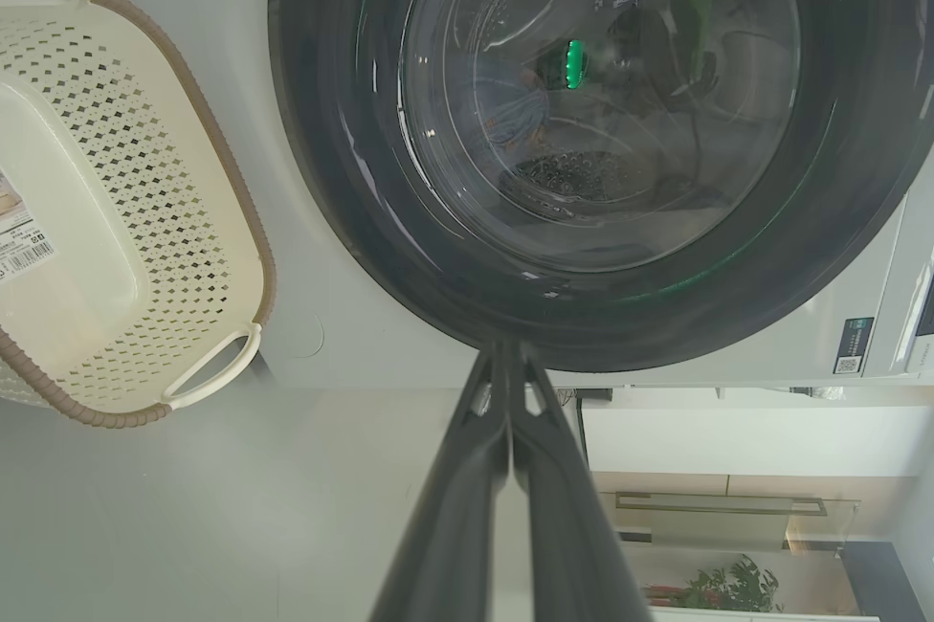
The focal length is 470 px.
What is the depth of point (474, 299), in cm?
43.3
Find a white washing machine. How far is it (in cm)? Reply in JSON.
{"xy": [639, 149], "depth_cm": 40.9}
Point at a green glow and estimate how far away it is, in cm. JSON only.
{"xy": [576, 44], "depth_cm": 38.1}
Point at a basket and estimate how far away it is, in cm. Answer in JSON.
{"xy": [78, 256], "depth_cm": 41.9}
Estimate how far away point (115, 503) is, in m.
0.443
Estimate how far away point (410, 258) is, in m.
0.419
